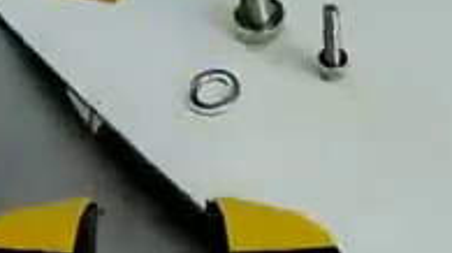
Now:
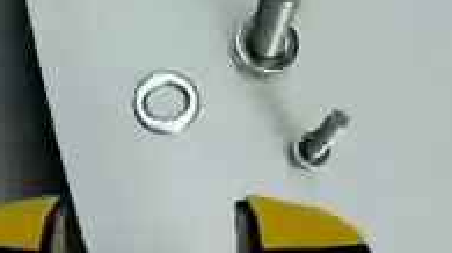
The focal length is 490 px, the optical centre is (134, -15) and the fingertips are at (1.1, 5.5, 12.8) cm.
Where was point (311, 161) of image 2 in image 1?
[336, 65]
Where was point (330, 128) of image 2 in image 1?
[330, 25]
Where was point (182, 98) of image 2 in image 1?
[222, 84]
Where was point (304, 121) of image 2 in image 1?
[316, 51]
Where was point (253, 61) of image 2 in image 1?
[255, 31]
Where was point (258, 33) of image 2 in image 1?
[248, 5]
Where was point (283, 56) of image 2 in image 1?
[275, 15]
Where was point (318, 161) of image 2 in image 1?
[341, 63]
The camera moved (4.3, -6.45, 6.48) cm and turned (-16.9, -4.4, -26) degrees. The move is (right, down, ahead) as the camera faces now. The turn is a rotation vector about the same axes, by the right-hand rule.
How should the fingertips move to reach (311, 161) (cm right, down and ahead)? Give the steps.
In image 1: (336, 65)
Lens distortion: large, but it has little effect on this depth
Without the rotation = (336, 65) rotated by (16.9, 4.4, 26) degrees = (349, 14)
Disparity in y = 14 - 161 = -147 px
Pixels from centre = 14 - (-15) = 29 px
Depth = (focal length · move down - pixels from centre · move ahead) / disparity = (490 · (-6.45) - 29 · 6.48) / (-147) = (-3160.5 - 187.92) / (-147) = -3348.42 / (-147) = 22.8 cm
Right of the camera ≈ 9.1 cm
Down from the camera ≈ 9.0 cm
From the fingertips = (right, down, depth) - fingertips = (9.1, 9.0, 22.8) - (1.1, 5.5, 12.8) = (8.0, 3.5, 10.0) cm
If I closed now, would that point be between the fingertips? no
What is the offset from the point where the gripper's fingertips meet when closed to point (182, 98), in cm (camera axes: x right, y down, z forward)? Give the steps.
In image 1: (222, 84)
Lens distortion: small
Without the rotation = (222, 84) rotated by (16.9, 4.4, 26) degrees = (238, -20)
Disparity in y = -20 - 98 = -118 px
Pixels from centre = -20 - (-15) = -5 px
Depth = (focal length · move down - pixels from centre · move ahead) / disparity = (490 · (-6.45) - (-5) · 6.48) / (-118) = (-3160.5 - (-32.4)) / (-118) = -3128.1 / (-118) = 26.5 cm
Right of the camera = (x - centre x) · depth / focal length = (182 - 134) · 26.5 / 490 = 2.6 cm
Down from the camera = (y - centre y) · depth / focal length = (98 - (-15)) · 26.5 / 490 = 6.1 cm
From the fingertips = (right, down, depth) - fingertips = (2.6, 6.1, 26.5) - (1.1, 5.5, 12.8) = (1.5, 0.6, 13.7) cm
If I closed now, would that point be between the fingertips? no
